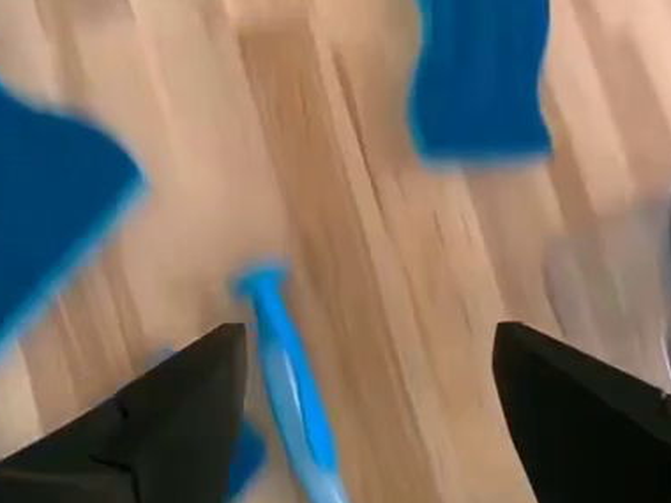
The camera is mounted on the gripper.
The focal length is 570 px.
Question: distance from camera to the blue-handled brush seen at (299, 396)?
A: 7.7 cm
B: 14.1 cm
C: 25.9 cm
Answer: C

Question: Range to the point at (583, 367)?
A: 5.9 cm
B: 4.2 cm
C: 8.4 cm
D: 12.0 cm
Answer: C

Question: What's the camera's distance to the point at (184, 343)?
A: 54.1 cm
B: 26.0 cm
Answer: B

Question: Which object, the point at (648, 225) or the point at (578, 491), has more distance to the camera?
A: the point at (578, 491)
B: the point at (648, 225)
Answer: B

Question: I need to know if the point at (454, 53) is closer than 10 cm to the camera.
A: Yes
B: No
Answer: B

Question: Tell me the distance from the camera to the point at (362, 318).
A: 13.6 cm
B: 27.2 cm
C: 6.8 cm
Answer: B

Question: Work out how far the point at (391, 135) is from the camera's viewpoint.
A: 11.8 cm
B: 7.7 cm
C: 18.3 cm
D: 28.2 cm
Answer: D

